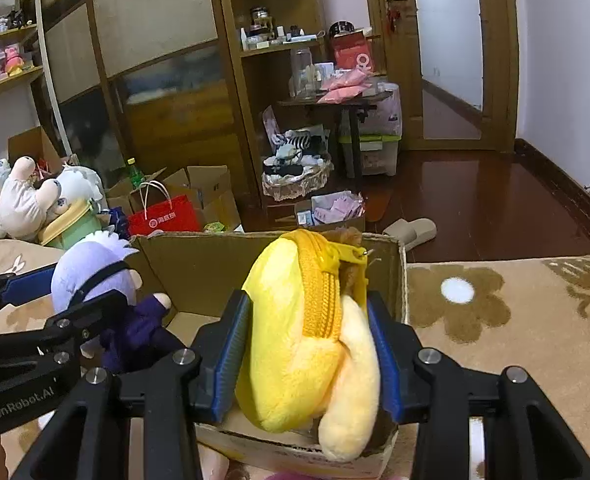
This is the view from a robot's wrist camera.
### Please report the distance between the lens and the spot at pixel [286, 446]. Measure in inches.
4.0 in

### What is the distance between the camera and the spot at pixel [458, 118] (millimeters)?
1573 mm

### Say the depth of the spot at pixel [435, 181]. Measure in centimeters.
141.5 cm

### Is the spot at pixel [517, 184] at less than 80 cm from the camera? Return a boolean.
false

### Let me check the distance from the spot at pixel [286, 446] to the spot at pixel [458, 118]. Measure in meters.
1.967 m

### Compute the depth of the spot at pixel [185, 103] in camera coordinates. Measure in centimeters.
124.7 cm

